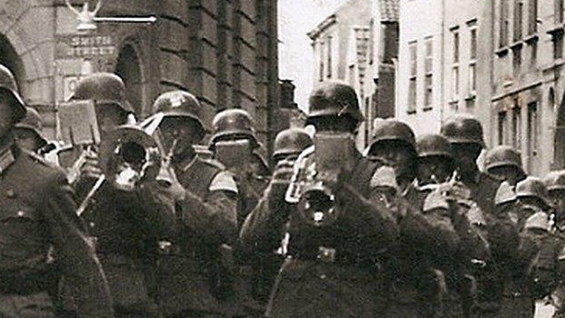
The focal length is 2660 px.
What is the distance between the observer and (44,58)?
3024 cm

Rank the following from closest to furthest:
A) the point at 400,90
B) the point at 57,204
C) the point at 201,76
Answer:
the point at 57,204 → the point at 201,76 → the point at 400,90

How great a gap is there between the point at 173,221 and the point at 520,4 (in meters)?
44.1

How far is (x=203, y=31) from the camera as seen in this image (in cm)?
3641

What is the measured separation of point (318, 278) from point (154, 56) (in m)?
18.9

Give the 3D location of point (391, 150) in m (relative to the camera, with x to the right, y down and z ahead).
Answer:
(0.63, -0.05, 15.39)

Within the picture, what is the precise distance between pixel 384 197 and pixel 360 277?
46 centimetres

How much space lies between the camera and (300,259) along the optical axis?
563 inches

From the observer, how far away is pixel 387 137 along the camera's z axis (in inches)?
606

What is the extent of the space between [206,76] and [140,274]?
72.2 feet

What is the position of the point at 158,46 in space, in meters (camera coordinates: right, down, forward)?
(-1.54, -1.40, 33.02)

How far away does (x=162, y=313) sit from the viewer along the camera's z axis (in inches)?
605

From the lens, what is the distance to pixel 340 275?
1414 cm

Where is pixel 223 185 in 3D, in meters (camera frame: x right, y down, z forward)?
(-0.34, 0.15, 15.50)

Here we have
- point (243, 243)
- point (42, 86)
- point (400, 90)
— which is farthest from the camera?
point (400, 90)

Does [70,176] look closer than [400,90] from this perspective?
Yes

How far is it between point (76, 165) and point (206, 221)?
1119 mm

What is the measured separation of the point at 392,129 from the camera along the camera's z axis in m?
15.4

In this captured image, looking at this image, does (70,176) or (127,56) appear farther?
(127,56)

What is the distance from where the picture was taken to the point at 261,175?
18.5m

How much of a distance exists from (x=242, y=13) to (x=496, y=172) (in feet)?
79.7

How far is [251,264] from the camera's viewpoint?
54.9 ft

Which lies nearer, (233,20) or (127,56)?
(127,56)
